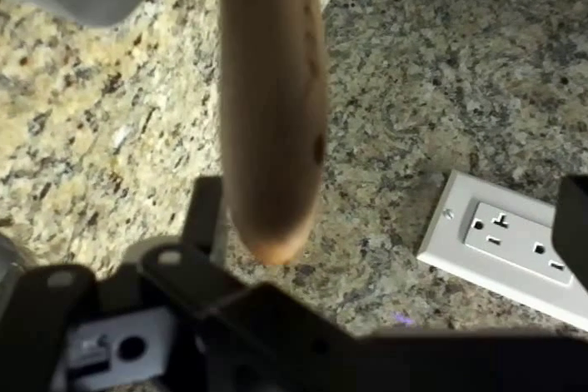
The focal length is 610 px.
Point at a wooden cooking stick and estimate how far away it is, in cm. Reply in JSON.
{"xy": [274, 64], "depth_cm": 11.2}
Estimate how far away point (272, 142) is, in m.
0.114
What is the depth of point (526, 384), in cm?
8.6
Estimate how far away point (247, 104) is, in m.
0.114
